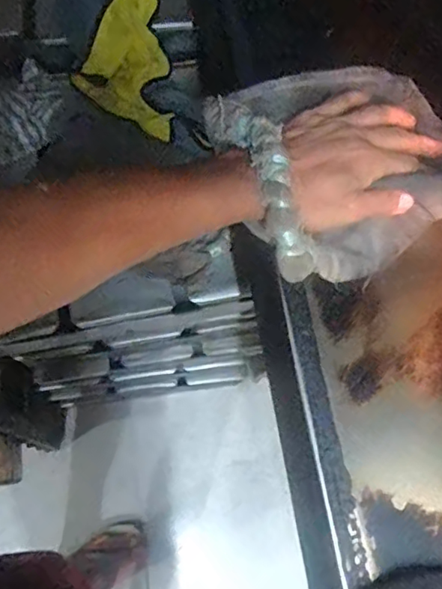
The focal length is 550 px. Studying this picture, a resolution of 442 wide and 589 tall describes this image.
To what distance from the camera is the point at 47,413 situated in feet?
3.628

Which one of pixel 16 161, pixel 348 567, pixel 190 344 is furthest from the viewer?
pixel 190 344

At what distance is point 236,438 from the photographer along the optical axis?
52.07 inches

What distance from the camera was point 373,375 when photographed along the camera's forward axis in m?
0.397

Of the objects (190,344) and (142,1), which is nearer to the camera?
(142,1)

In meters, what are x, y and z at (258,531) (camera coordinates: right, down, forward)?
(0.085, 0.547, 1.308)

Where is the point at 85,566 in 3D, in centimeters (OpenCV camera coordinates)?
(-28.0, 56.3, 116.8)

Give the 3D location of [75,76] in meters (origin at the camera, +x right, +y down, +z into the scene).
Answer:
(-0.204, -0.305, 0.755)

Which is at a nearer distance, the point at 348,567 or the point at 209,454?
the point at 348,567

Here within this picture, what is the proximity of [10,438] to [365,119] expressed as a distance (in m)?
0.764

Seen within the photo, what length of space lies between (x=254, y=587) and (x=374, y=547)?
41.68 inches

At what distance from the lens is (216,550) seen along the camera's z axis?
130.2 cm

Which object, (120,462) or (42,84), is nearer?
(42,84)

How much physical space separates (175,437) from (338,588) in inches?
39.40

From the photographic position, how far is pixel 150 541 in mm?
1217

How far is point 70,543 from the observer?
1.285 metres

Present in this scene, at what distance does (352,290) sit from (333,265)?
0.032 metres

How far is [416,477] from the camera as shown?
377 mm

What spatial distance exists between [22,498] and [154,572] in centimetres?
33.9

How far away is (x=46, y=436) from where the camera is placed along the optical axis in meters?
1.195

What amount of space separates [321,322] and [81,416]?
99.0 cm

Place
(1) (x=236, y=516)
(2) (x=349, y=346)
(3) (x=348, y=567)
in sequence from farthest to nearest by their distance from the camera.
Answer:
(1) (x=236, y=516)
(2) (x=349, y=346)
(3) (x=348, y=567)

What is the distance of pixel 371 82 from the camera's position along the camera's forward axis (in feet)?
1.542
